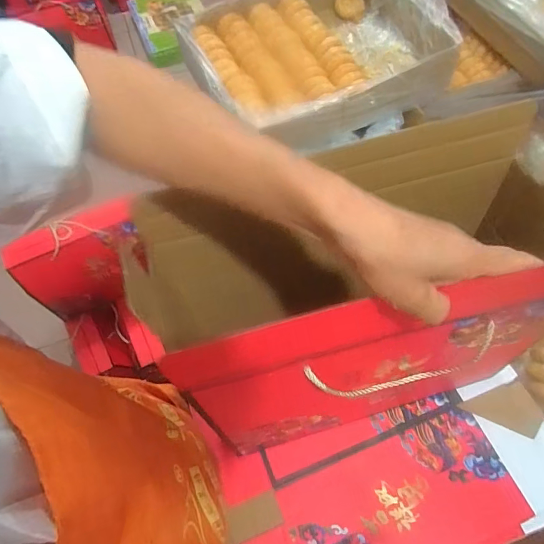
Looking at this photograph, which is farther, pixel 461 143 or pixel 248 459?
pixel 248 459

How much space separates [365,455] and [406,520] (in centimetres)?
8.2

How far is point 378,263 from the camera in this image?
0.23 m

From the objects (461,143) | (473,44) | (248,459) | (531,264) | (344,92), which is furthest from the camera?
(473,44)

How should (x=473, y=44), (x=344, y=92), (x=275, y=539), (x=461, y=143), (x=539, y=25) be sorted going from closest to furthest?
(x=461, y=143) < (x=275, y=539) < (x=344, y=92) < (x=539, y=25) < (x=473, y=44)

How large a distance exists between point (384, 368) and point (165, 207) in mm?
236

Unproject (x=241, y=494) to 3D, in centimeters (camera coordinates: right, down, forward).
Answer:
(-3.5, 26.6, 48.4)

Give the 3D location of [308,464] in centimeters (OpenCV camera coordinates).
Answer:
(4.6, 23.7, 49.7)

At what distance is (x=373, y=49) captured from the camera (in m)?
0.92

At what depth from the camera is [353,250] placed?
9.22 inches

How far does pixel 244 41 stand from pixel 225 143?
720 millimetres

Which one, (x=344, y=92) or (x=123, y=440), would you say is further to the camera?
(x=344, y=92)

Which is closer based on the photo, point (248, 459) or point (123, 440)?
point (123, 440)

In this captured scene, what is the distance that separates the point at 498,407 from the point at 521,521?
0.13m

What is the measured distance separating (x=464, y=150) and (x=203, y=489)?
38.5 cm

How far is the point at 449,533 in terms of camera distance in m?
0.45

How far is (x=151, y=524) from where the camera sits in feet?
0.86

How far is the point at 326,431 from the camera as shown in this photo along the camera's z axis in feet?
1.69

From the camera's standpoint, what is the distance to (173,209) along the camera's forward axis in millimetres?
353

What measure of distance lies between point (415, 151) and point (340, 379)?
20.5cm

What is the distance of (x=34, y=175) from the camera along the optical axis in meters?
0.24

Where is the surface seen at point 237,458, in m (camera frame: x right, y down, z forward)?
(-0.042, 0.231, 0.504)

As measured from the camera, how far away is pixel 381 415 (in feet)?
1.70
